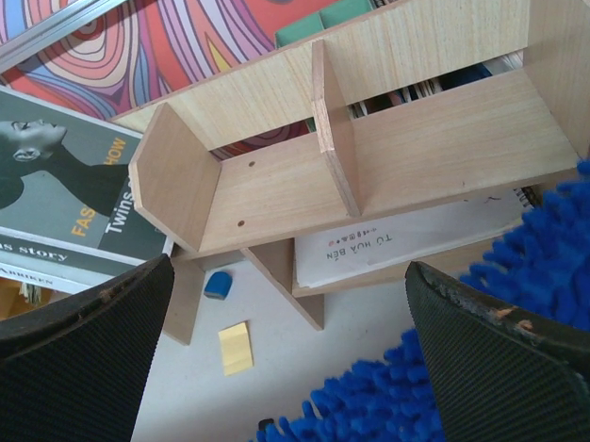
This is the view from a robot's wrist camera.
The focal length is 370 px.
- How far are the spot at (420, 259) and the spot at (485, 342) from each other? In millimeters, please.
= 363
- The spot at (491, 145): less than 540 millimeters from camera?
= yep
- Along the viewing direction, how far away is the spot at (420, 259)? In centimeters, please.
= 43.7
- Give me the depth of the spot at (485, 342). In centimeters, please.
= 9.0
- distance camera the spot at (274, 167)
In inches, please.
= 17.7
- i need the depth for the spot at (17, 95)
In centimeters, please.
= 40.6
